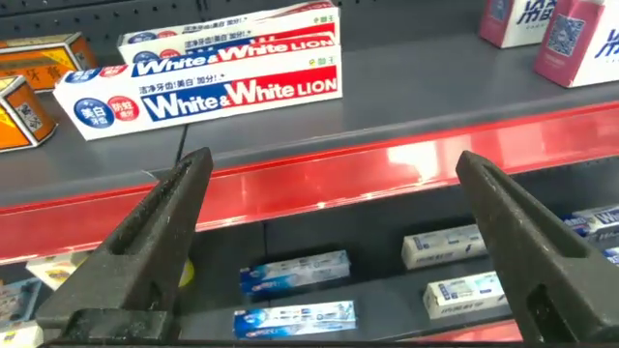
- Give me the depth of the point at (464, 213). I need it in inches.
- ~27.4 in
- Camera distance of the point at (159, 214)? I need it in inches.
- ~3.7 in
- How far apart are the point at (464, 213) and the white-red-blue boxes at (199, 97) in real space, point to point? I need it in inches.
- ~25.2 in
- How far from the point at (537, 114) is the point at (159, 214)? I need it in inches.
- ~10.2 in
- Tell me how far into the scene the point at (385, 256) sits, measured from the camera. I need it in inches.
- ~25.2 in
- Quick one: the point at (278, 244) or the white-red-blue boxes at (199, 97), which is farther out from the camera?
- the point at (278, 244)
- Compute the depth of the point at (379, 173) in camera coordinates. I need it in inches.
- ~8.9 in
